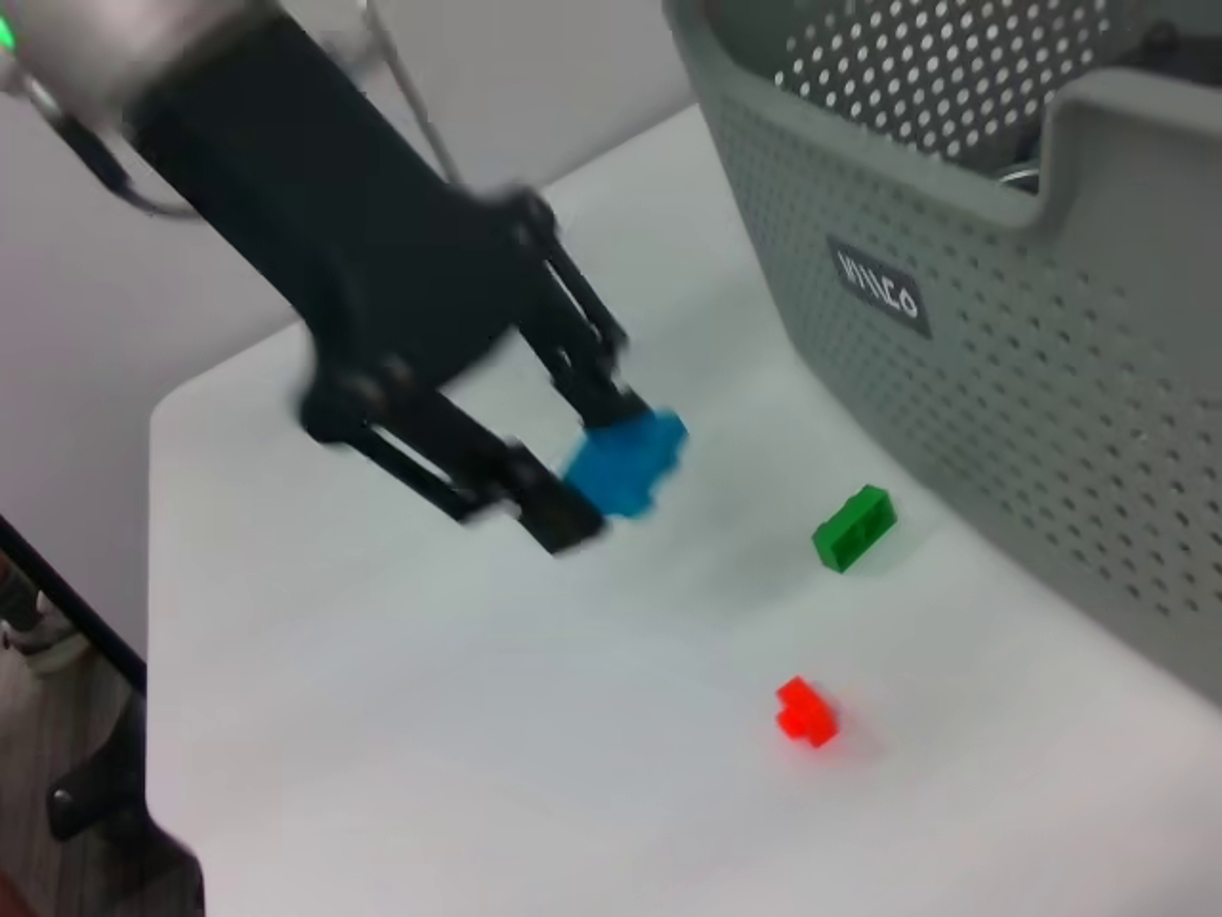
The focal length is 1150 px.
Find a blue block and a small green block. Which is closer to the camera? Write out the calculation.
Blue block: at (621, 463), depth ≈ 37.0 cm
Small green block: at (850, 533), depth ≈ 41.6 cm
Comparison: 37.0 < 41.6
Closer: blue block
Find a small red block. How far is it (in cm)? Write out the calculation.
Position in the image: (808, 717)
Edges: (779, 691), (829, 741)
Size in pixels = √((829 − 779)² + (741 − 691)²) = 71 px
Physical size ≈ 2.1 cm
Distance from the camera = focal length × physical size ÷ size in pixels = 1150 × 2.1 ÷ 71 = 34.0 cm
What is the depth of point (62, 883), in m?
1.56
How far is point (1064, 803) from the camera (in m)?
0.32
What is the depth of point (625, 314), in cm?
62.1
